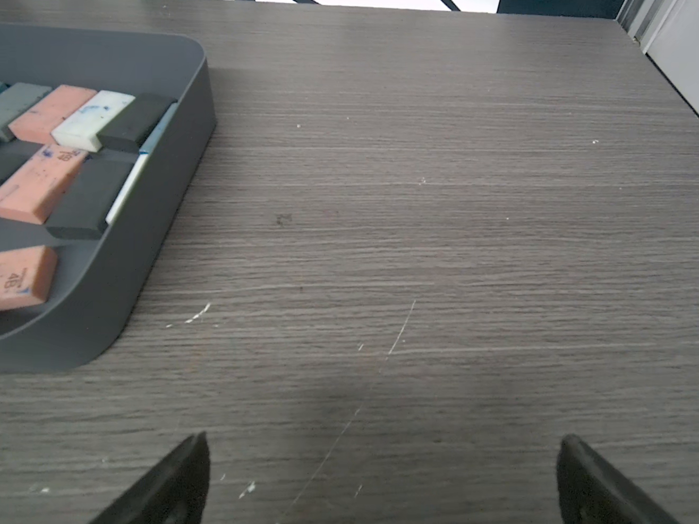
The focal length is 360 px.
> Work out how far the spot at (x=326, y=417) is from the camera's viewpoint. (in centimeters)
14.8
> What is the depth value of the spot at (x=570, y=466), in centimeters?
8.0
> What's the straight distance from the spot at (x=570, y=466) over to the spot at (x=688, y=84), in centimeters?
43.7
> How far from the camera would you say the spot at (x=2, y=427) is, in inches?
6.0
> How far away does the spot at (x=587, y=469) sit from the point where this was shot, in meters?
0.073
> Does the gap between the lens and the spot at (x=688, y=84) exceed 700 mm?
no
